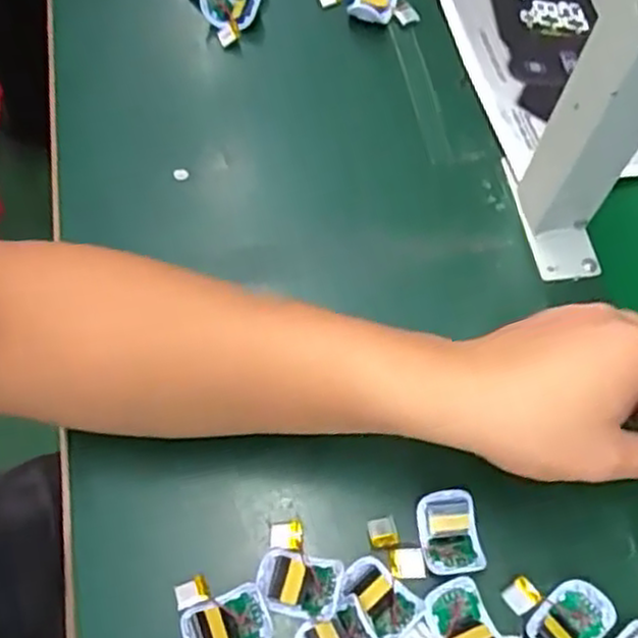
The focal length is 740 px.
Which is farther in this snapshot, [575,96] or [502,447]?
[575,96]

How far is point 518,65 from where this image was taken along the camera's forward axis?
551 mm

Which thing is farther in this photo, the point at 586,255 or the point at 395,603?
the point at 586,255

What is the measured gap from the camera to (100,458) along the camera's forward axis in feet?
1.371

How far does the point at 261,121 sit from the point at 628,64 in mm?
705

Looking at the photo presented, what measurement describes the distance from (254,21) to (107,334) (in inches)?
12.56

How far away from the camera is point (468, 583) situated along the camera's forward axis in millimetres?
370

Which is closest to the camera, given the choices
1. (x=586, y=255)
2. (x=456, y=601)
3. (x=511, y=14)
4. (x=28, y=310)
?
(x=28, y=310)

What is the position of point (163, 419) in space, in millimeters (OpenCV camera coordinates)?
(-77, 50, 364)

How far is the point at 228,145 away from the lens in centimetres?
103.6

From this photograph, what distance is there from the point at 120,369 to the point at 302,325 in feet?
0.283

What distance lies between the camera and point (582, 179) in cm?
43.9

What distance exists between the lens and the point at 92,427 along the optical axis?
371 mm

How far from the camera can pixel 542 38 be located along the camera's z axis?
57.5 cm

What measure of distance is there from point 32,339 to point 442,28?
1.305 ft

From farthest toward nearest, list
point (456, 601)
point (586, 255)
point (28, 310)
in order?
point (586, 255), point (456, 601), point (28, 310)

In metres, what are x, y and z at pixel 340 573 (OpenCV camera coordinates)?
(0.011, 0.127, 0.367)

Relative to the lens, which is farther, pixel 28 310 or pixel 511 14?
pixel 511 14

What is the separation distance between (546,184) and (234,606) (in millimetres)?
299

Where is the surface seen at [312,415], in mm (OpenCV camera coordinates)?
(-3, 47, 358)

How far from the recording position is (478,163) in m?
0.511

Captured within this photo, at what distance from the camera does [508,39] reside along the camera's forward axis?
0.573m

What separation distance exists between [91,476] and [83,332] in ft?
0.388
